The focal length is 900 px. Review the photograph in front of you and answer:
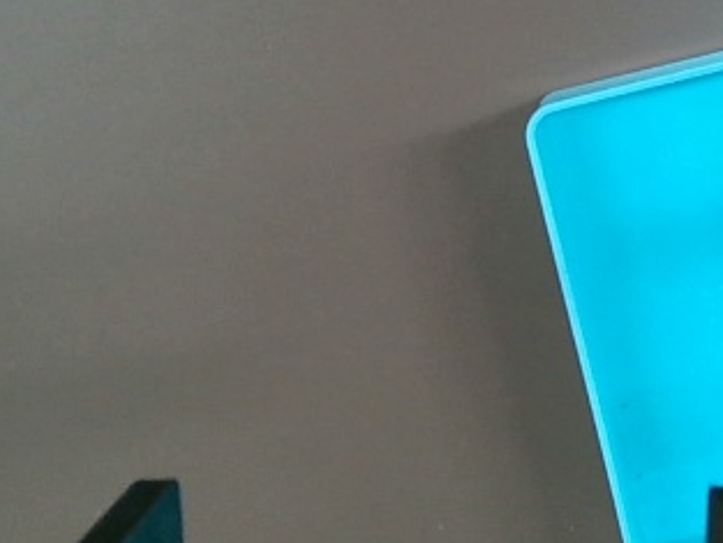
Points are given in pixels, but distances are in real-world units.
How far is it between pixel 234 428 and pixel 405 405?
106 millimetres

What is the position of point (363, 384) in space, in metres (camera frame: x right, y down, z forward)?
(0.003, 0.067, 0.558)

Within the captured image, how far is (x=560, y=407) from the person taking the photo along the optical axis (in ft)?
1.792

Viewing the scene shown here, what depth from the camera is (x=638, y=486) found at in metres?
0.556

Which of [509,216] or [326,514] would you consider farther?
[326,514]

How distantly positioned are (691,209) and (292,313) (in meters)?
0.243

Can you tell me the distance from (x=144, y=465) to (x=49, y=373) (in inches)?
3.17

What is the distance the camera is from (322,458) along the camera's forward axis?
57.8 cm

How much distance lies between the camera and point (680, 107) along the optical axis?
1.561 ft

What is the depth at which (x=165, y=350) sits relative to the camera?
22.35 inches

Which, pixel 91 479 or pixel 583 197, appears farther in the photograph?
pixel 91 479

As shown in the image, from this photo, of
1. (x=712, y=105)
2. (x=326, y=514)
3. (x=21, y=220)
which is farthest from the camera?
(x=326, y=514)

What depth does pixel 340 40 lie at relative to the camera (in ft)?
1.613

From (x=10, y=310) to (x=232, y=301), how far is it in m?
0.132

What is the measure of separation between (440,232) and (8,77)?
0.255 meters

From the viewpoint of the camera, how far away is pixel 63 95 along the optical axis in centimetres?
52.4

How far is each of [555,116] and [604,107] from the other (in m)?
0.028

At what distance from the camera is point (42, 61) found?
0.519 metres

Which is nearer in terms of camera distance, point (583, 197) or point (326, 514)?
point (583, 197)

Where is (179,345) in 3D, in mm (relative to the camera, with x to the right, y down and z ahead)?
(-106, 43, 565)

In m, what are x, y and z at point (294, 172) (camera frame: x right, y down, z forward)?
(-0.037, -0.057, 0.520)

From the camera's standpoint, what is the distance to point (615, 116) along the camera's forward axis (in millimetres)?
483

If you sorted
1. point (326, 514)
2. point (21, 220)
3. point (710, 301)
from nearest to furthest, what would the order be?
point (710, 301)
point (21, 220)
point (326, 514)
